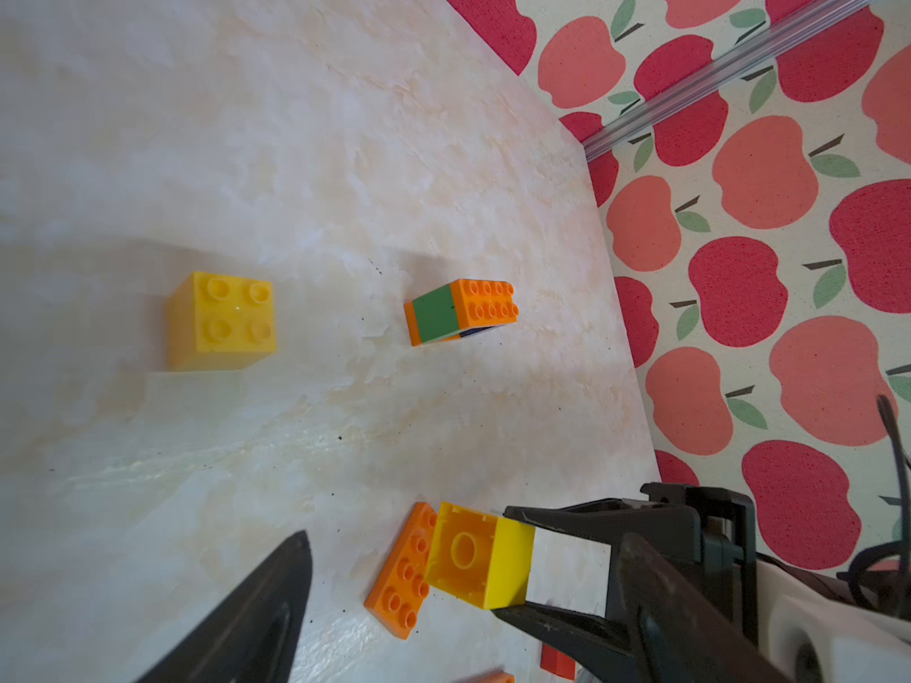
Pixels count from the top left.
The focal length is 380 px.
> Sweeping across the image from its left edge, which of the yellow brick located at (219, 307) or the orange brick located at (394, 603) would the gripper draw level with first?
the yellow brick
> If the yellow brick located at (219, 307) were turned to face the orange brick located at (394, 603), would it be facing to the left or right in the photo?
right
